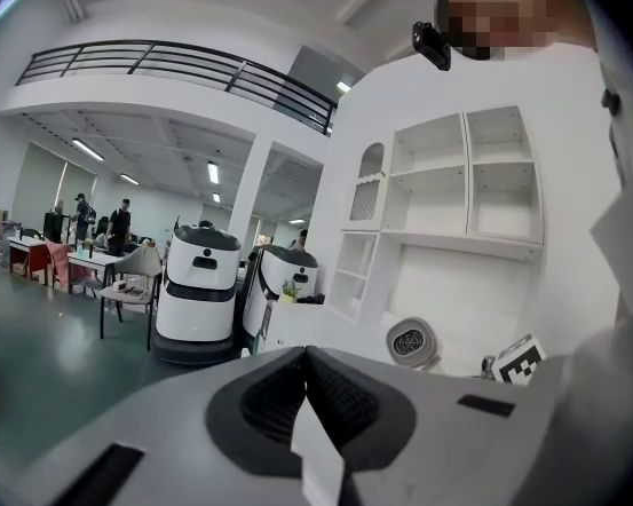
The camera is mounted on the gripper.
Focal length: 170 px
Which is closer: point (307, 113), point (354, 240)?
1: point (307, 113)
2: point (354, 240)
2
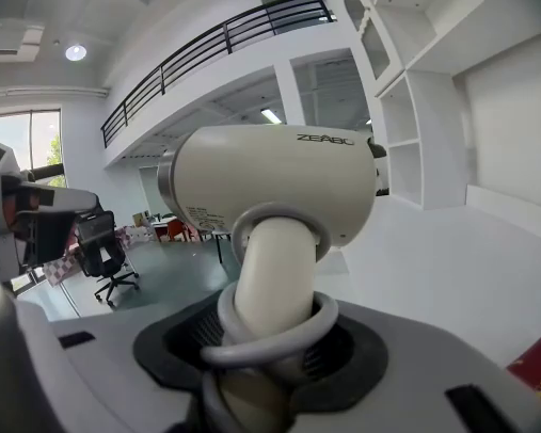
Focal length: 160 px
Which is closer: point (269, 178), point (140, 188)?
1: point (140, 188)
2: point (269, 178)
2
